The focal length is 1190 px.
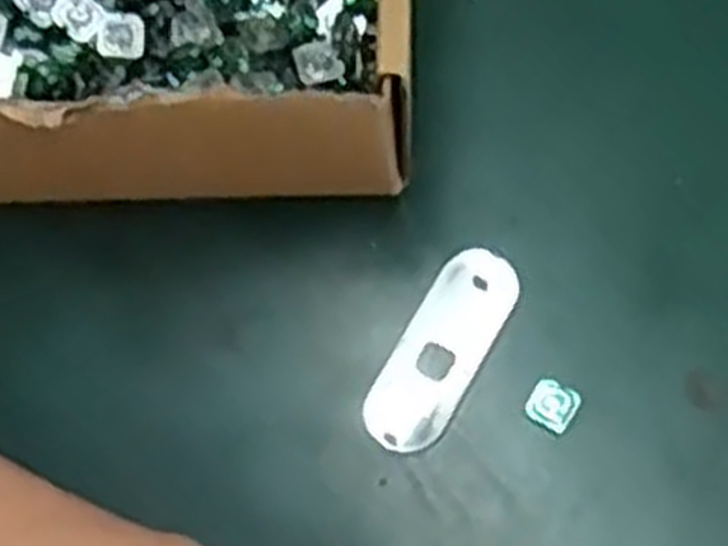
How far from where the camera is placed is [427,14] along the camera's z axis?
0.293 metres

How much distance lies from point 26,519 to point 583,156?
151 mm

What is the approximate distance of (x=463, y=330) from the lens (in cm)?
26.7

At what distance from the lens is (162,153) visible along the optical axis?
0.811ft

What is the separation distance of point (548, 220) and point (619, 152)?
0.027m

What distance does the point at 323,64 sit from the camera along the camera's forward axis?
254 millimetres

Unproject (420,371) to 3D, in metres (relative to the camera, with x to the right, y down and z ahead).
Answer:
(0.013, 0.022, 0.264)

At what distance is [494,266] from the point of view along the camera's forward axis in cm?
27.1

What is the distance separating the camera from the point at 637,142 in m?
0.286

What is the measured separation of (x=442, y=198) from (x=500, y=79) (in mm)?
36

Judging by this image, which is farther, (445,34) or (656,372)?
(445,34)

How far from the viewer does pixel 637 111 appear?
0.290 metres

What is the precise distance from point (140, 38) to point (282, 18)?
34mm

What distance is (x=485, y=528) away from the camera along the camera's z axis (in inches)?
10.02

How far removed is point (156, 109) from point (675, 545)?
13.8 cm

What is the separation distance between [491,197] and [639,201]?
0.035m

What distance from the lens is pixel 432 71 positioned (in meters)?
0.288

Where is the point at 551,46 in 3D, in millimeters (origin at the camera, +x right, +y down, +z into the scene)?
(46, -56, 295)

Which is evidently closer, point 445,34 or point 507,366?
point 507,366

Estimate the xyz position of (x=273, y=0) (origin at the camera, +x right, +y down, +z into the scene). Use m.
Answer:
(-0.019, -0.059, 0.265)

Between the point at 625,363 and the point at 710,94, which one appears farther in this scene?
the point at 710,94
